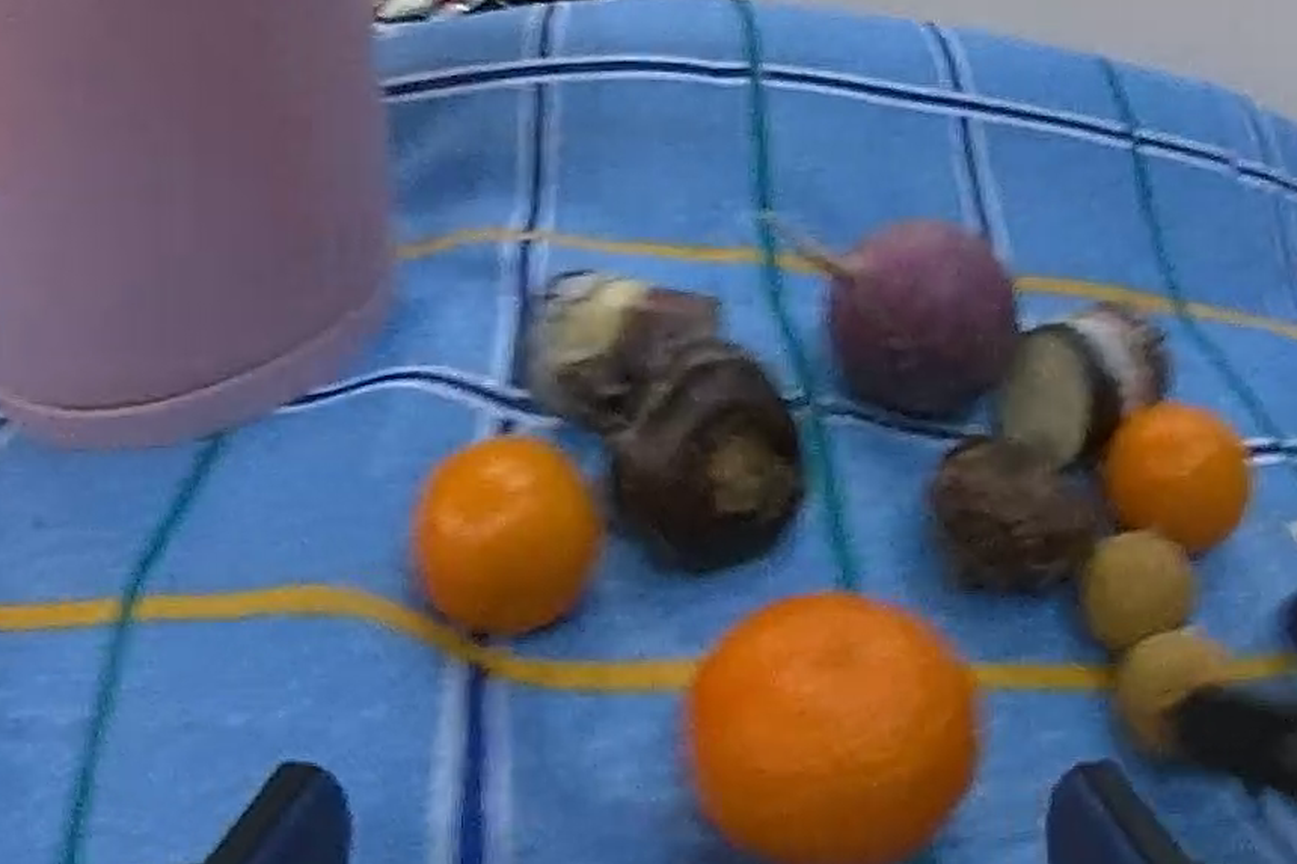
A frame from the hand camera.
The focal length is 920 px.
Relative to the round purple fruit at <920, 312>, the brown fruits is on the right in the image.
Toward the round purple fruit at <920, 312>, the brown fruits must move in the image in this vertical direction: up.
